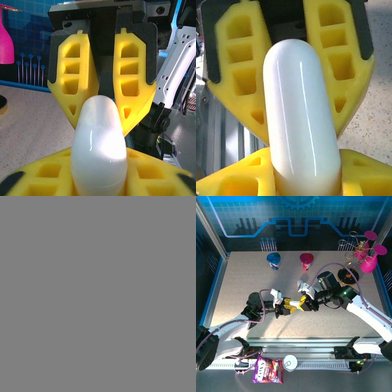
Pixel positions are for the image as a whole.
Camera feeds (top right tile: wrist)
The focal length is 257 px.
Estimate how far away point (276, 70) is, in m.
0.086
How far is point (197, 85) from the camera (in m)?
0.433
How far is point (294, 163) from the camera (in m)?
0.073
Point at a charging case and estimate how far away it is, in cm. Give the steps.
Pixel: (298, 106)
Opposite edges: (268, 132), (332, 119)
Span in the image = √((332 − 268)² + (132 − 119)²) = 65 px
Physical span ≈ 2.1 cm
Distance = focal length × physical span ÷ span in the image = 257 × 2.1 ÷ 65 = 8.3 cm
